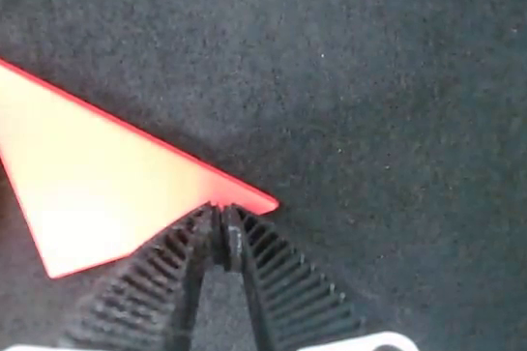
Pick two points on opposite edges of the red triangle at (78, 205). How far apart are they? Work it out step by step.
True size ≈ 4.9 cm
Endpoints: (46, 269), (121, 121)
Apparent size = √((121 - 46)² + (269 - 121)²) = 166 px
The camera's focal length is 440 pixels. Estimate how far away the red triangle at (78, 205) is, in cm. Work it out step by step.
Depth = focal length × true size / apparent size = 440 × 4.9 / 166 = 13.0 cm
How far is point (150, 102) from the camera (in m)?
0.128
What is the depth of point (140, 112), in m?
0.128
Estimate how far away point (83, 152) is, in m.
0.122
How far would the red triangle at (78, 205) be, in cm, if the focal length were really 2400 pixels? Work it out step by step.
Depth = focal length × true size / apparent size = 2400 × 4.9 / 166 = 70.8 cm
